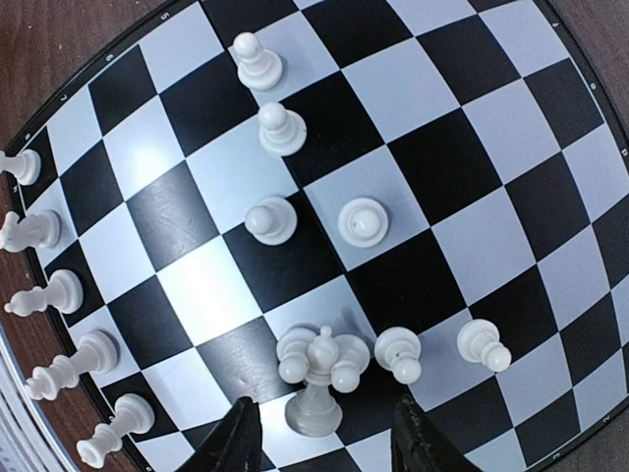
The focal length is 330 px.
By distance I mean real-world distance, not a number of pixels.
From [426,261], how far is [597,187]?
0.081 m

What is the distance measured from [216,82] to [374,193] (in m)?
0.071

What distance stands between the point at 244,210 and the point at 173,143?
0.039 meters

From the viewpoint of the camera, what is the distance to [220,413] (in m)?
0.116

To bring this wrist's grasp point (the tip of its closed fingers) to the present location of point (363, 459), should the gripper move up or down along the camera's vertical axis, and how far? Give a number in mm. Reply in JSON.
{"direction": "down", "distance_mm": 37}

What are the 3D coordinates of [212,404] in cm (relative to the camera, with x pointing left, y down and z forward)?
(4.3, 6.8, 11.6)

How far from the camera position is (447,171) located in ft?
0.349

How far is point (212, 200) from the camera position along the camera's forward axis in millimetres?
113

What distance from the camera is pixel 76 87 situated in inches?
4.65

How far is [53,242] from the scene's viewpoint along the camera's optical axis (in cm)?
11.8

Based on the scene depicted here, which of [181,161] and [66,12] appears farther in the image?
[66,12]

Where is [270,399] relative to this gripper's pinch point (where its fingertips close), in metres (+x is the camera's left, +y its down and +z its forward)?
(0.020, 0.008, 0.022)

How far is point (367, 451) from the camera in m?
0.112

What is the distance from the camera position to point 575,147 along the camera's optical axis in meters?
0.102

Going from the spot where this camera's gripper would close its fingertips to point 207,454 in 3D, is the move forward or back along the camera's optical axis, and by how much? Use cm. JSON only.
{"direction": "back", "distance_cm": 3.2}

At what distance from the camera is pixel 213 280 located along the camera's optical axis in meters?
0.114

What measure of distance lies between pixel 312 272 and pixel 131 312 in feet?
0.250

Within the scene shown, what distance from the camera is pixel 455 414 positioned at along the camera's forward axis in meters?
0.109

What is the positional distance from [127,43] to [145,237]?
0.089 meters

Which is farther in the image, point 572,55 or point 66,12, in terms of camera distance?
point 66,12

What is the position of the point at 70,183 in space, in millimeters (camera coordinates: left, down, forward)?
(111, -22, 119)

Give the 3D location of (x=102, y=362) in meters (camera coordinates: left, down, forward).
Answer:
(0.090, 0.054, 0.111)

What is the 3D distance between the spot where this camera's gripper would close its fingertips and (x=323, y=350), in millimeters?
20

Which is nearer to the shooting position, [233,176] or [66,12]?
[233,176]

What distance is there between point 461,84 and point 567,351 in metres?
0.114
